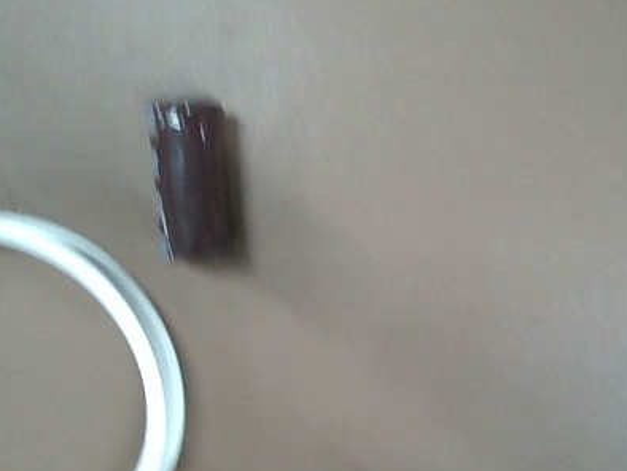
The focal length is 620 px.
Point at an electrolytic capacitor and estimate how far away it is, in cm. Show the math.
Position in the image: (198, 180)
Endpoints: (186, 99), (195, 259)
Apparent size = √((195 − 186)² + (259 − 99)²) = 160 px
Physical size ≈ 6.2 cm
Distance from the camera = focal length × physical size / apparent size = 620 × 6.2 / 160 = 24.0 cm
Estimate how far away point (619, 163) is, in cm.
25.6
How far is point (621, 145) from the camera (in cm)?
25.4
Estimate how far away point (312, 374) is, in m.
0.278
